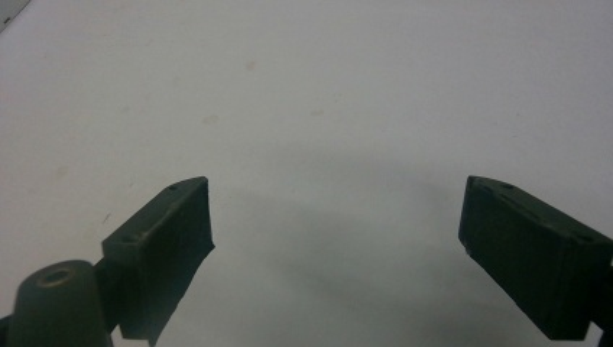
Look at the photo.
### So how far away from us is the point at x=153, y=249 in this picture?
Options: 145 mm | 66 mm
66 mm

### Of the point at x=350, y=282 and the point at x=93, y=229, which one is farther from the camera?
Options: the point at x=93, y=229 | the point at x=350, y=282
the point at x=93, y=229

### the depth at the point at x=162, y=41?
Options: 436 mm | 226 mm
226 mm

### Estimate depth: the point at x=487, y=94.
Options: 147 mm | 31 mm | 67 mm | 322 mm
147 mm

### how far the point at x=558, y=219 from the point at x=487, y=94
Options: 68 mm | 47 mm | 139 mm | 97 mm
97 mm

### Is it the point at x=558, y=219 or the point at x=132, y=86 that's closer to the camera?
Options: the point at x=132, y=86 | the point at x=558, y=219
the point at x=558, y=219

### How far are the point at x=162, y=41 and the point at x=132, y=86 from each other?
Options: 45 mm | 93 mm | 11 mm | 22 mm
45 mm

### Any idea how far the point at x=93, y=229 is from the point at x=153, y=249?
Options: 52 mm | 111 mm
111 mm

